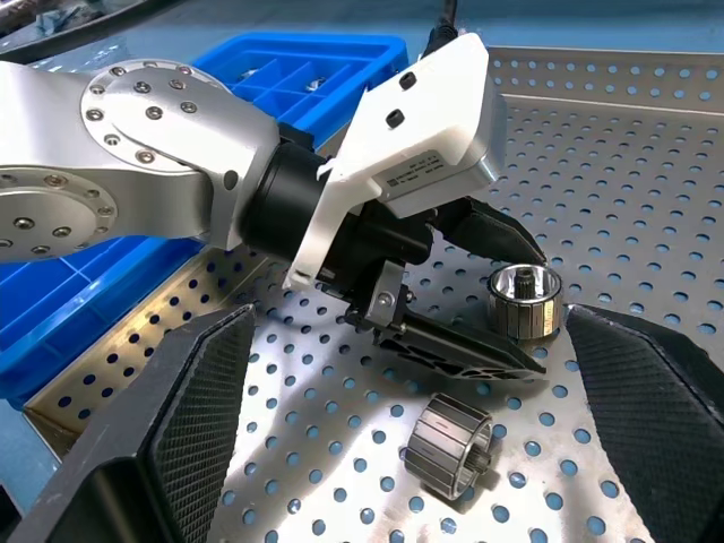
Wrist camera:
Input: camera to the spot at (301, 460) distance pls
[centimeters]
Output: 20.6cm from the camera.
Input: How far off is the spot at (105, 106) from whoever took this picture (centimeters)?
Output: Approximately 14.9cm.
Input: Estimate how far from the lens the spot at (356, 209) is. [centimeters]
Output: Close to 17.1cm.
